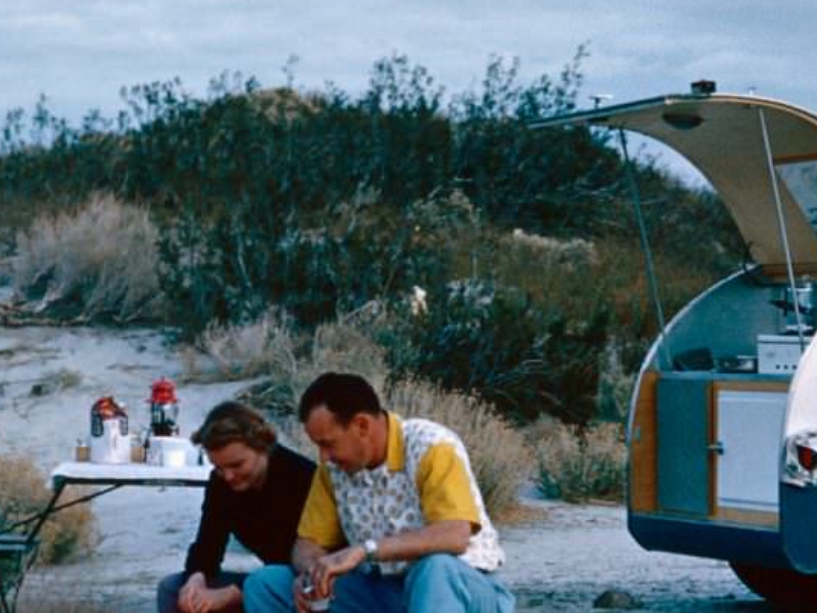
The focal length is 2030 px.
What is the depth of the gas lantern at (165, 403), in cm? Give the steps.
Edges: (162, 377), (164, 436)
Actual size ≈ 27.5 cm
Apparent size = √((164 - 162)² + (436 - 377)²) = 59 px
Depth = focal length · actual size / apparent size = 2030 · 27.5 / 59 = 946.2 cm
